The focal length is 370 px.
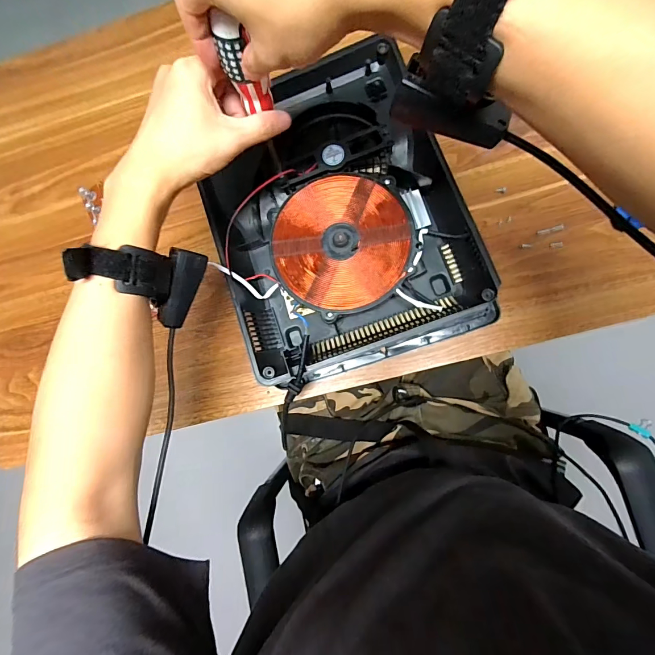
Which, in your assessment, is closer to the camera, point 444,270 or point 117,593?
point 117,593

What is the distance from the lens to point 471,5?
0.152m

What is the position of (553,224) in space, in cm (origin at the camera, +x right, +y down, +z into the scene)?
(26.3, -12.0, 42.6)

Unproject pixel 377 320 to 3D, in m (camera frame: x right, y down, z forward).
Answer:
(0.058, -0.007, 0.418)

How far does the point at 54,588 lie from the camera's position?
0.215 m

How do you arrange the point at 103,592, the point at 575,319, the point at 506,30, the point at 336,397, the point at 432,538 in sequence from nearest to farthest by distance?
the point at 506,30, the point at 103,592, the point at 432,538, the point at 575,319, the point at 336,397

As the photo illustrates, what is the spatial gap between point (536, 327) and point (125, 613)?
44.5cm

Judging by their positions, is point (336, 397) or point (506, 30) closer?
point (506, 30)

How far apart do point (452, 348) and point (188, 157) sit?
33.0cm

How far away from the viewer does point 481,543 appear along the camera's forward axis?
0.935 feet

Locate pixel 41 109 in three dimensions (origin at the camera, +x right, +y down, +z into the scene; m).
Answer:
(-0.436, -0.333, 0.558)

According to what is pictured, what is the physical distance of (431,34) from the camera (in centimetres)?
16.6

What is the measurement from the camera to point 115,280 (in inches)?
10.35

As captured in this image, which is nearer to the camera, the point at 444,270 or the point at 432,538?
the point at 432,538

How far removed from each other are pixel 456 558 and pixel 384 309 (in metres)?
0.244

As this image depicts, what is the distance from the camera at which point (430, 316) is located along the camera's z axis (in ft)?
1.321

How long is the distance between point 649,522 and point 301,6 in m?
0.634

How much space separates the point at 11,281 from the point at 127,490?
43.0cm

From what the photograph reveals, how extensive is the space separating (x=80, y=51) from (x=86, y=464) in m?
0.632

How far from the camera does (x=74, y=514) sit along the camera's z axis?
233 mm

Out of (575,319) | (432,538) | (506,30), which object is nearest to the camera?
(506,30)

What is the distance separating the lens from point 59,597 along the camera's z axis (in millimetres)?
213

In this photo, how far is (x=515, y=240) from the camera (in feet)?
1.421
